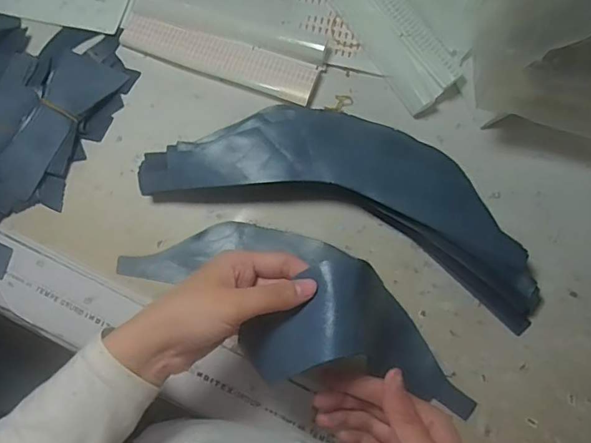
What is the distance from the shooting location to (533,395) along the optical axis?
44.4 centimetres

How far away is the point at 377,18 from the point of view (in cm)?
49.1

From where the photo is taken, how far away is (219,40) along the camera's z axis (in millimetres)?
491

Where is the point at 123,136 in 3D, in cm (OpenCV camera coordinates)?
(-17.2, -8.4, 48.5)

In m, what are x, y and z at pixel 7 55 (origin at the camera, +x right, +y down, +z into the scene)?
(-0.283, -0.163, 0.474)

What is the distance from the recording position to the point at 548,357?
1.479 ft

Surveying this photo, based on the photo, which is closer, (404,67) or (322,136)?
(322,136)

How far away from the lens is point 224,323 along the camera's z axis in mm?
290

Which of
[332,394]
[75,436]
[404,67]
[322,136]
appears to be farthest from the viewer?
[404,67]

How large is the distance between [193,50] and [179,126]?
0.079m

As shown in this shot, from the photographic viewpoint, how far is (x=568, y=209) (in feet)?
1.580

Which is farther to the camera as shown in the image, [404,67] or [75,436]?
[404,67]

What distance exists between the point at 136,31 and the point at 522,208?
16.69 inches

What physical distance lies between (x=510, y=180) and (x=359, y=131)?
17.0 centimetres

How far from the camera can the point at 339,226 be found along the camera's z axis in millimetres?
469

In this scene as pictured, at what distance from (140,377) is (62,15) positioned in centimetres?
40.9

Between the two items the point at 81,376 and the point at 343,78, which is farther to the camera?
the point at 343,78

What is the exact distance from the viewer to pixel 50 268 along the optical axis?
45.3 centimetres

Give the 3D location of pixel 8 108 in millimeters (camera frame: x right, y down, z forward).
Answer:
(-266, -104, 446)

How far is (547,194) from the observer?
0.485 metres

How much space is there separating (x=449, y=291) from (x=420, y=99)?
0.188m

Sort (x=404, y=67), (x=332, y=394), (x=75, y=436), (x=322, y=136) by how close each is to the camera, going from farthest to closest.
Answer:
(x=404, y=67)
(x=322, y=136)
(x=332, y=394)
(x=75, y=436)

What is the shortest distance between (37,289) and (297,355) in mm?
278
